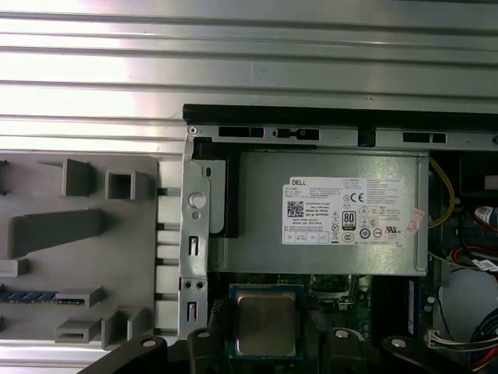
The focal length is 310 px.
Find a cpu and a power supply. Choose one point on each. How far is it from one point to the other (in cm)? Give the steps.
Cpu: pixel (266, 321), depth ≈ 15.2 cm
Power supply: pixel (334, 219), depth ≈ 19.5 cm
Difference across the image ≈ 6.5 cm
Depth difference = 19.5 − 15.2 = 4.3 cm
Distance = √(difference across the image² + depth difference²) = √(6.5² + 4.3²) = 7.8 cm
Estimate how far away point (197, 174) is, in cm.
18.1
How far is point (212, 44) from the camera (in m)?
0.356
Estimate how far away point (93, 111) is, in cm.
35.3
